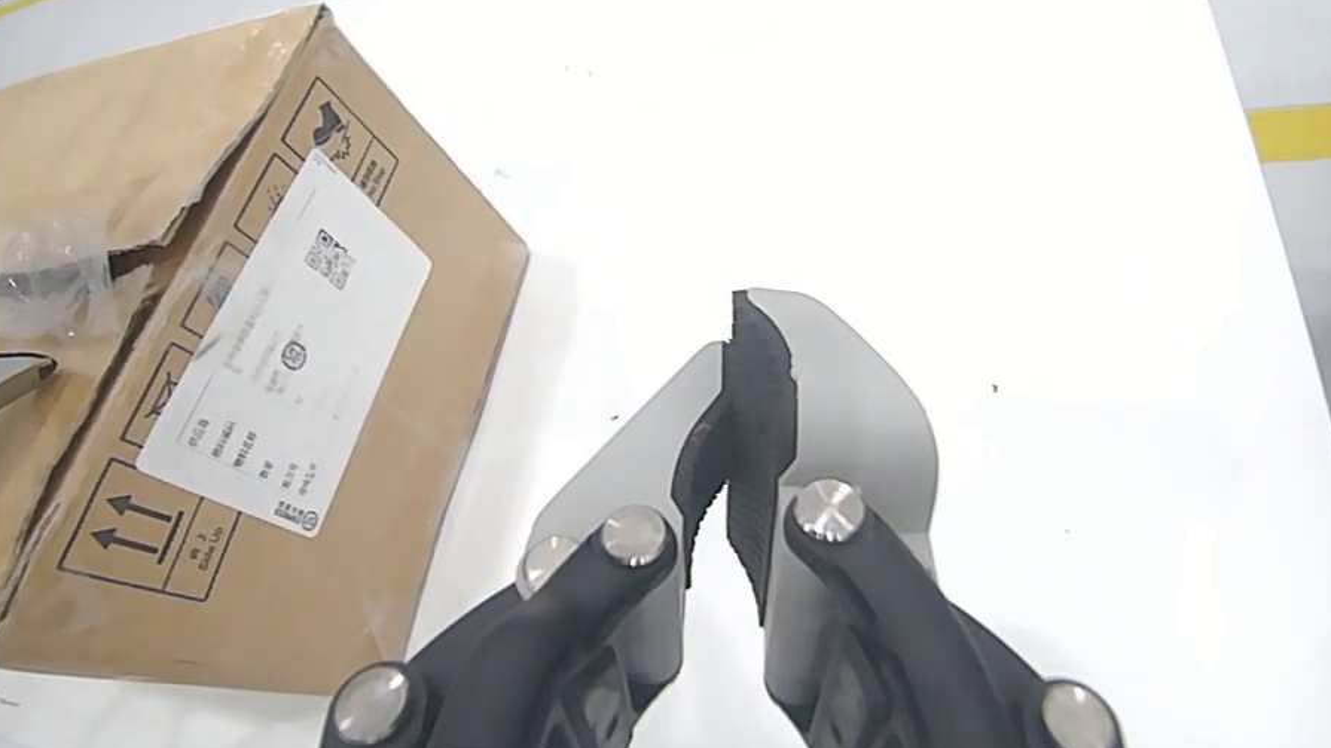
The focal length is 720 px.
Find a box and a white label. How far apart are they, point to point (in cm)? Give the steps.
Box: pixel (113, 122), depth ~ 27.5 cm
White label: pixel (287, 330), depth ~ 25.9 cm
Offset in the image plane ~ 12.0 cm
Depth offset = 27.5 - 25.9 = 1.6 cm
Total distance = sqrt(offset in the image plane**2 + depth offset**2) = sqrt(12.0**2 + 1.6**2) = 12.1 cm
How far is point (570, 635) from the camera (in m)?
0.073
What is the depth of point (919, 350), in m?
0.311
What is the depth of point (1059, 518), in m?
0.261
